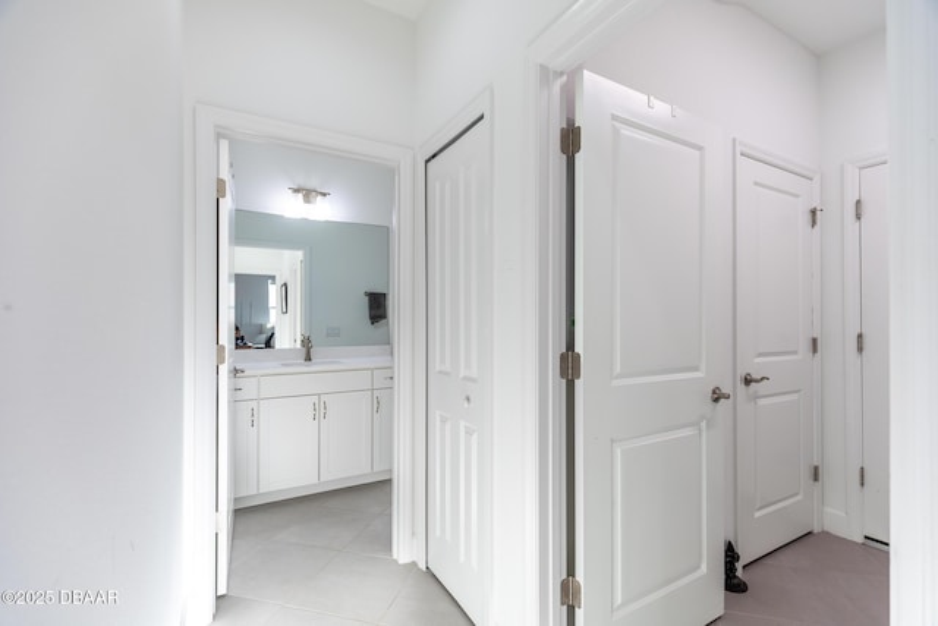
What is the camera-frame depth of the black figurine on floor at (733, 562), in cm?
187.0
